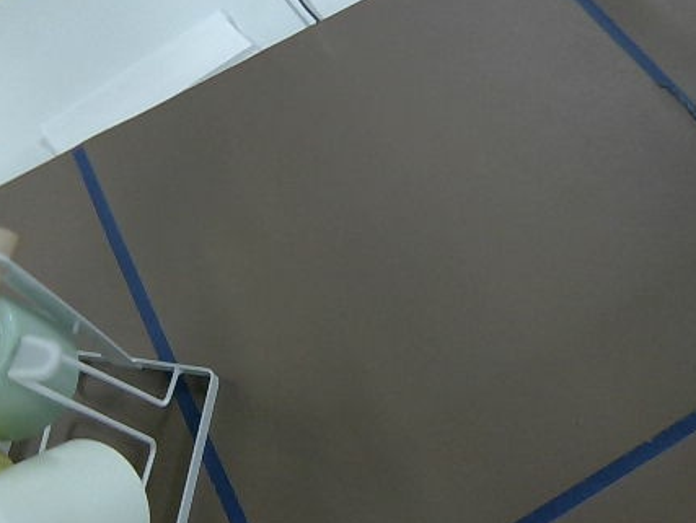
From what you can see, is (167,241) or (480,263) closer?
(480,263)

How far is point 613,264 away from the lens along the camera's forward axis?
49.5 centimetres

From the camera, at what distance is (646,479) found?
17.27 inches

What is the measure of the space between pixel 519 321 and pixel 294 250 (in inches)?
6.34

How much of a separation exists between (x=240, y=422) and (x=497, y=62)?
32.6 cm

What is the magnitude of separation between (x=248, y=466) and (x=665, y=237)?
307 mm

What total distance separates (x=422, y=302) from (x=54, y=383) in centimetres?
23.2

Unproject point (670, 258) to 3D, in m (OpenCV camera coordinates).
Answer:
(0.210, -0.002, 0.492)

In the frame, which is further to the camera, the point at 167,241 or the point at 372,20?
the point at 372,20

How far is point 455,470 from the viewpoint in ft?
1.494

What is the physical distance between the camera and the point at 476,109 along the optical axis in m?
0.560

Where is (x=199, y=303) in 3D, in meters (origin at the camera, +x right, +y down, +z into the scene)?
(-0.102, 0.029, 0.524)

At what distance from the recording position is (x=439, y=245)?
0.519 m

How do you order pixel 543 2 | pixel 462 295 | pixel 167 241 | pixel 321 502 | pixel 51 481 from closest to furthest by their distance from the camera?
pixel 51 481 → pixel 321 502 → pixel 462 295 → pixel 167 241 → pixel 543 2

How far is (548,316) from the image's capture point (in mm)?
487

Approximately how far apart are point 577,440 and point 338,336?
16.1 cm

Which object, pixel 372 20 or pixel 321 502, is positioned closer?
pixel 321 502

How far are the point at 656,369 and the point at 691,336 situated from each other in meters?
0.032

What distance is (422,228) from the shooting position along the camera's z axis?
52.5 centimetres

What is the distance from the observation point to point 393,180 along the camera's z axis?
0.544 metres

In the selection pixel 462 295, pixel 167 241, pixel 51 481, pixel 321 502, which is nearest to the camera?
pixel 51 481

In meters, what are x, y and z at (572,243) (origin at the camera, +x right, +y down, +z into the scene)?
(0.150, -0.012, 0.505)

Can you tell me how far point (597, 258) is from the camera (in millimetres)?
499
